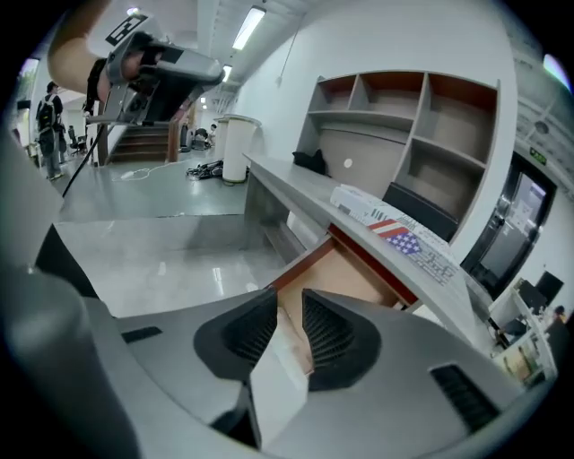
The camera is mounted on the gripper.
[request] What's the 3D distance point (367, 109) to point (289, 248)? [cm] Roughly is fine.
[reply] 89 centimeters
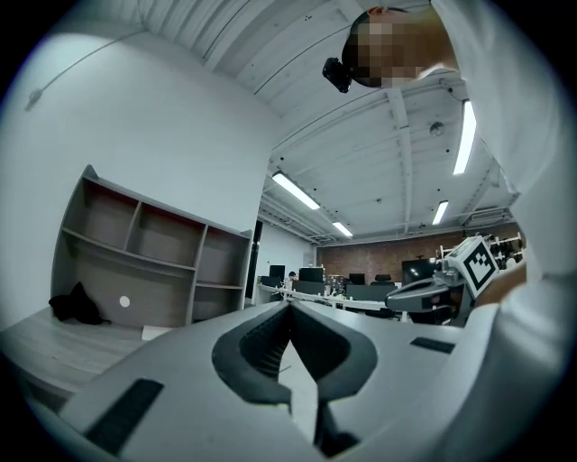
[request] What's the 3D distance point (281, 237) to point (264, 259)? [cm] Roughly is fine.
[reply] 106 centimeters
